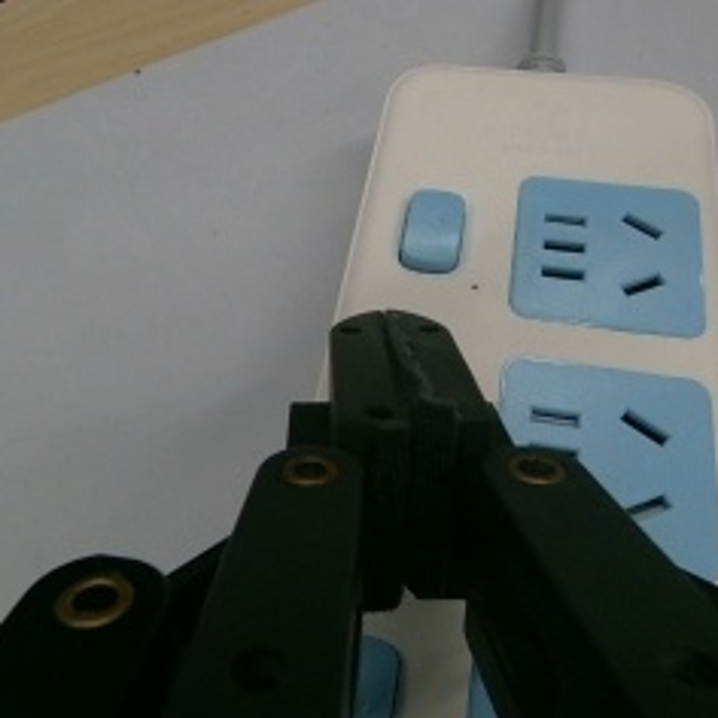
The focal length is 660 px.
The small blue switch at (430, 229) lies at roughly 0.129 meters from the camera.
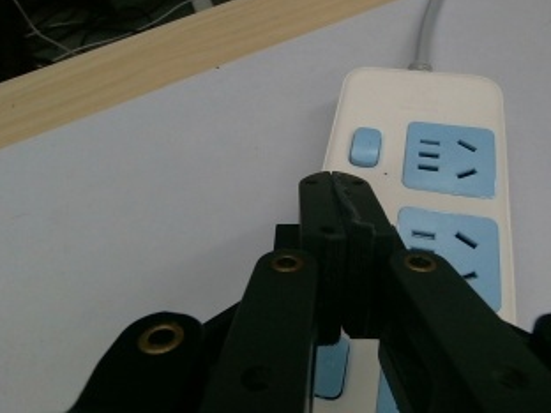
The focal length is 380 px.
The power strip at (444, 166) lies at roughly 0.149 meters from the camera.
